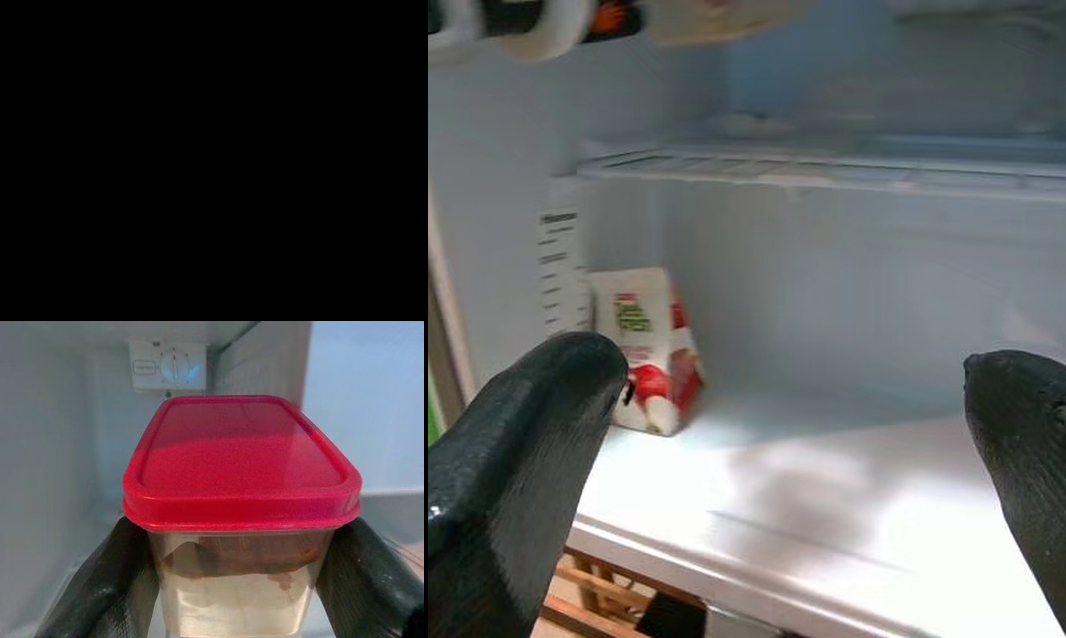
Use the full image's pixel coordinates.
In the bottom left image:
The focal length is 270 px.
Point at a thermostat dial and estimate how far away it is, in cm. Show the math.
Location: (174, 368)
Edges: (160, 367), (189, 367)
Size in pixels = 189 - 160 = 29 px
Actual size ≈ 3.5 cm
Distance from the camera = focal length · actual size / size in pixels = 270 · 3.5 / 29 = 32.6 cm
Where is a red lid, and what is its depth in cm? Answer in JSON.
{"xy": [238, 459], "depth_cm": 7.3}
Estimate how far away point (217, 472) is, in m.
0.067
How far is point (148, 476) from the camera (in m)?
0.066
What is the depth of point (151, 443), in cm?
8.1
